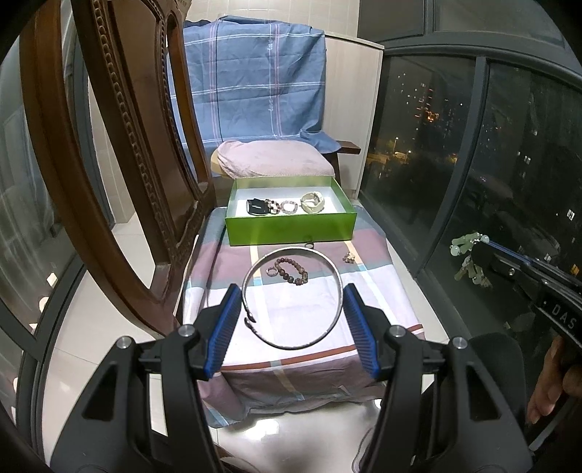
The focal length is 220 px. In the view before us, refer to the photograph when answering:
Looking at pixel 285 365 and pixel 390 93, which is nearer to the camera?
pixel 285 365

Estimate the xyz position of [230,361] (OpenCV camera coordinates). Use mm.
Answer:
(-85, 176, 272)

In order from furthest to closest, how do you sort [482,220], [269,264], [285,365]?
1. [482,220]
2. [269,264]
3. [285,365]

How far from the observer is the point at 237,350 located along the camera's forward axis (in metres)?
0.286

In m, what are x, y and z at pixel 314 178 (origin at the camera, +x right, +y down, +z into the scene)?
(0.066, -0.161, 0.608)

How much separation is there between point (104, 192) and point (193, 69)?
2.891 ft

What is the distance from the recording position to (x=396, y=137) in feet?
3.529

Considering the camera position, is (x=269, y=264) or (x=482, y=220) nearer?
(x=269, y=264)

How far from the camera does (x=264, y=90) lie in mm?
996

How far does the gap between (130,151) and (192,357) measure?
0.251m

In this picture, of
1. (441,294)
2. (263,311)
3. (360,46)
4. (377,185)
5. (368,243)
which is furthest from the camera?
(377,185)

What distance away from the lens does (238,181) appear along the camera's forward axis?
586mm

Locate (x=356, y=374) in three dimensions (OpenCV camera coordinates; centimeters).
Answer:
(10.8, 23.0, 30.9)

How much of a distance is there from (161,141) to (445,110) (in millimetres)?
1030

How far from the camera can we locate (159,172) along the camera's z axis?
0.899ft

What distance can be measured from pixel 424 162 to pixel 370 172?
20.67 inches

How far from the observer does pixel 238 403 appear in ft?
1.056

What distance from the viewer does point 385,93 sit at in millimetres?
1072

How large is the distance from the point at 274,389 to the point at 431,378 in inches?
21.86

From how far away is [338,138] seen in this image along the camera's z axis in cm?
126.2

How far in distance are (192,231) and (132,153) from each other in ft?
0.640

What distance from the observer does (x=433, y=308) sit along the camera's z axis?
827 mm
